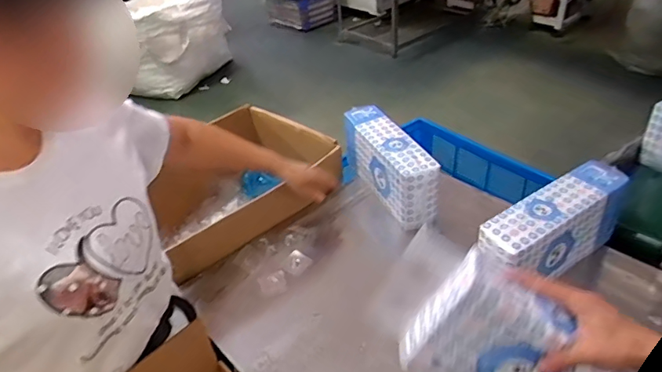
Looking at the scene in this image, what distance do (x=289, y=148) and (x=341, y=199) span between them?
0.331 meters

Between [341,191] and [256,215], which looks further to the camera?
[341,191]

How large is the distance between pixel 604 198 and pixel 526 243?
9.04 inches

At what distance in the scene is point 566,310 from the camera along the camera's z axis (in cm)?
59.5

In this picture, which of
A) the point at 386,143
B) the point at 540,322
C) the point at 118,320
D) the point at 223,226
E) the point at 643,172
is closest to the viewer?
the point at 540,322

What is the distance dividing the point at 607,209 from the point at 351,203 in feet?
1.946

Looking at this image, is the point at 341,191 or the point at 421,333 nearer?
the point at 421,333

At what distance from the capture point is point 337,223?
4.149ft

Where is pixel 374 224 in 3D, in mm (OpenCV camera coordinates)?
(118, 105, 1304)

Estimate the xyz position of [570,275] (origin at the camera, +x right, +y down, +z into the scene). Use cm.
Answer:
(54.5, 20.2, 109.4)

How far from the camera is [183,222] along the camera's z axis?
1585 millimetres

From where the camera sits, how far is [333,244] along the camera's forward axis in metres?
1.262

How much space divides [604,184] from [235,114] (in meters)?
1.092

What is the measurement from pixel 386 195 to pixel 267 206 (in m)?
0.320

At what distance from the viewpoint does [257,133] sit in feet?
5.335

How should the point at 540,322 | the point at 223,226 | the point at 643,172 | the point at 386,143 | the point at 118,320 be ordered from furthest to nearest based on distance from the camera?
the point at 643,172 > the point at 386,143 > the point at 223,226 > the point at 118,320 > the point at 540,322

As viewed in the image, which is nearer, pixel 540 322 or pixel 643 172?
pixel 540 322

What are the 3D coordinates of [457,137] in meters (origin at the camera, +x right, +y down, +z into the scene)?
(0.620, -0.236, 2.356)

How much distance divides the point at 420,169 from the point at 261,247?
1.362 feet

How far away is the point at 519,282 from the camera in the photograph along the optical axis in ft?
2.039

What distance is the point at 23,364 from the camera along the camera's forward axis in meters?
0.597

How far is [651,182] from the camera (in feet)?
4.431

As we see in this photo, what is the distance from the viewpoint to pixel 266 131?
1590 millimetres
